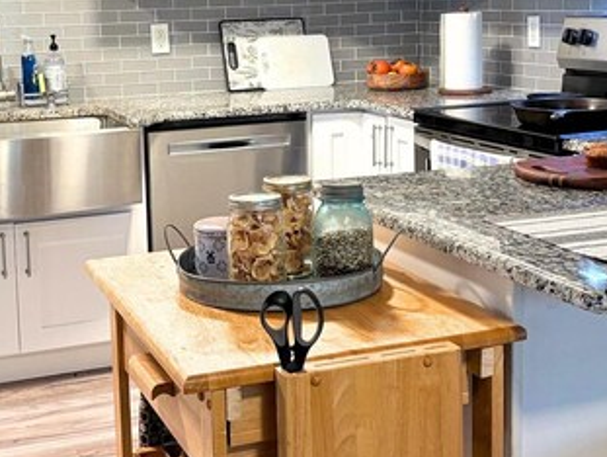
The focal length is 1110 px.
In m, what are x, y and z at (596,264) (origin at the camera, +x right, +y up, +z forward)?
(0.39, -0.05, 1.52)

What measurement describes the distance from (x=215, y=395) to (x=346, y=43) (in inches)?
137

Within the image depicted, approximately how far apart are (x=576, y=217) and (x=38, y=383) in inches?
96.4

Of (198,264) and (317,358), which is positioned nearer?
(317,358)

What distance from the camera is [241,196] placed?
5.52ft

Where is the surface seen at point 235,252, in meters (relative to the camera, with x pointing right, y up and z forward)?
(-0.10, -0.04, 1.67)

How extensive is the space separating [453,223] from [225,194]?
2.18 metres

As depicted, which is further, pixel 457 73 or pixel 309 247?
pixel 457 73

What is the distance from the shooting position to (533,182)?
2.19 meters

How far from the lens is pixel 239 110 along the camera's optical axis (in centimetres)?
387

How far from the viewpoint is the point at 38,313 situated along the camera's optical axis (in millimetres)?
3743

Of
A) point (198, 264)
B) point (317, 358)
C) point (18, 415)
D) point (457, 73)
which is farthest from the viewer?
point (457, 73)

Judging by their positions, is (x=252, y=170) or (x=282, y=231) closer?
(x=282, y=231)

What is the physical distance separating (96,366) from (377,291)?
93.2 inches

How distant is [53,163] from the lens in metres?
3.58

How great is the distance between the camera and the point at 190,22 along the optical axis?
447 centimetres

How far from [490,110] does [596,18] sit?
0.48 m

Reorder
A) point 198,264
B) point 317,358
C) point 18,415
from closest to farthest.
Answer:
point 317,358 → point 198,264 → point 18,415

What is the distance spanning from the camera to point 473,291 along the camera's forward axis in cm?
175

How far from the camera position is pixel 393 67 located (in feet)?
14.7

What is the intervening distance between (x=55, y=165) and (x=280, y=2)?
4.77 feet

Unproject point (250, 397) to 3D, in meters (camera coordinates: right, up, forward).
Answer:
(-0.07, -0.22, 1.47)

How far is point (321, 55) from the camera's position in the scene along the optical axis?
15.2 ft
